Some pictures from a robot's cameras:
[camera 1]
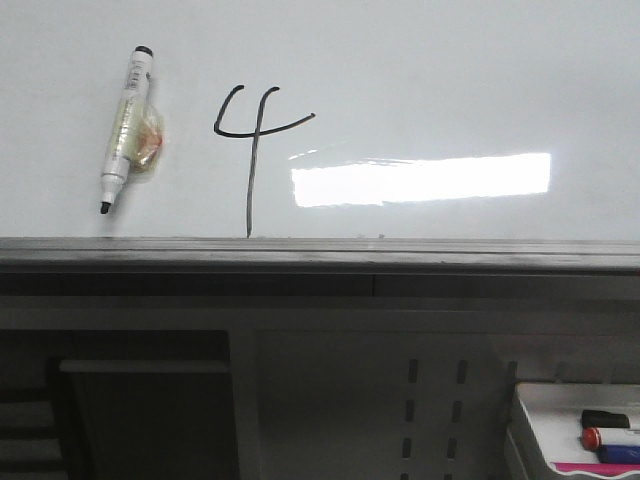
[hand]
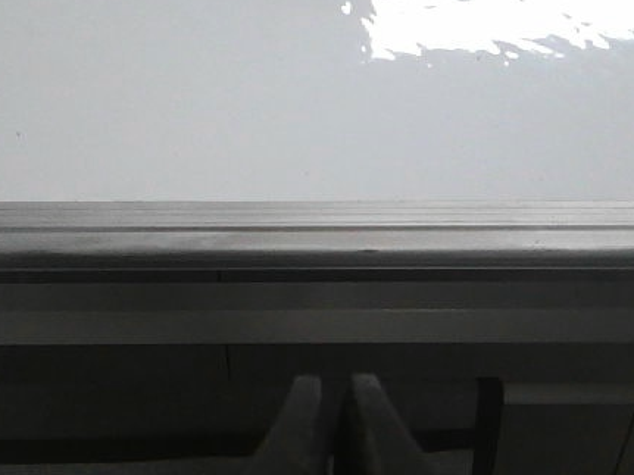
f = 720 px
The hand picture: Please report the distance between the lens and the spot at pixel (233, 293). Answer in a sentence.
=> I'd estimate 23.0 centimeters.
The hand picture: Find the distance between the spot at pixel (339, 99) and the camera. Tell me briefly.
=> Maybe 23.9 centimeters.
